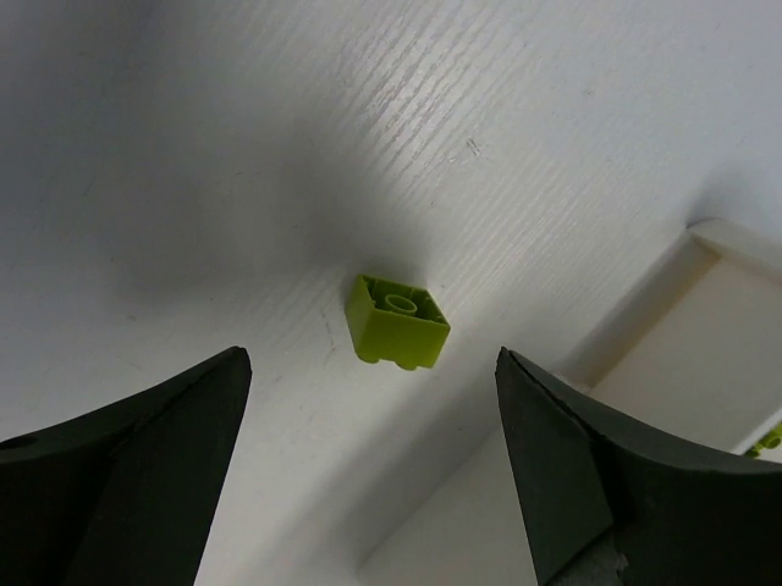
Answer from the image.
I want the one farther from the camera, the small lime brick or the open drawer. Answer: the open drawer
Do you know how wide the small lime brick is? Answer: around 1.6 inches
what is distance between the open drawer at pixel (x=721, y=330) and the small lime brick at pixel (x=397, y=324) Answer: around 5.5 inches
